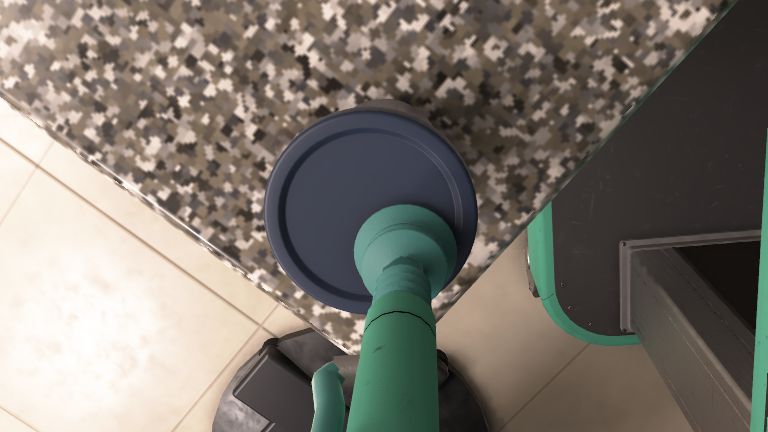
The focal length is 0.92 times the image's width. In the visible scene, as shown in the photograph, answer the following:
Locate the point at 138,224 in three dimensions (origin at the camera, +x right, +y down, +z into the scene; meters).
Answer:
(-0.452, 0.016, 1.299)

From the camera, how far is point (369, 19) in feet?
0.954

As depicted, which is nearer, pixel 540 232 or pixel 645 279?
pixel 645 279

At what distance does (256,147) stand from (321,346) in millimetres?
1050

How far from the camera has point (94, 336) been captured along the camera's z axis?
1.379 m

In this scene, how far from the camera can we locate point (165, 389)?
4.621 feet

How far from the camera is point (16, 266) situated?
4.396 feet

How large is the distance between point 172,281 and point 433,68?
113.4cm

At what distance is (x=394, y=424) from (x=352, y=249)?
10.8 centimetres

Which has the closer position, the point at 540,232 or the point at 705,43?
the point at 705,43

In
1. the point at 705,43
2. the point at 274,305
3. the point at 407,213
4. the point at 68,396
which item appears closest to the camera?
the point at 407,213

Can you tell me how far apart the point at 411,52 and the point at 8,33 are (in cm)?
17.2

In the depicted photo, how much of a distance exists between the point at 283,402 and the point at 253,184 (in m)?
1.089

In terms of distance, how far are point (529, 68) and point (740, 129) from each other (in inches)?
29.73

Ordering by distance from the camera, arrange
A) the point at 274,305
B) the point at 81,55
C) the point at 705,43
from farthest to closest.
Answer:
the point at 274,305 > the point at 705,43 > the point at 81,55

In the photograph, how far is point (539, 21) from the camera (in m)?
0.287

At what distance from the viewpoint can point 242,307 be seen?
1341 mm

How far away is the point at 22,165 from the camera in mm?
1275

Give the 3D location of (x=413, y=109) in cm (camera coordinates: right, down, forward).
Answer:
(1.2, -4.3, 28.7)

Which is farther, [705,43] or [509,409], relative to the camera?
[509,409]

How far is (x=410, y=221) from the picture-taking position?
218 mm

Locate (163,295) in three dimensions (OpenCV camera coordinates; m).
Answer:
(-0.420, 0.151, 1.342)

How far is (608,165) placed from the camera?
0.952 meters
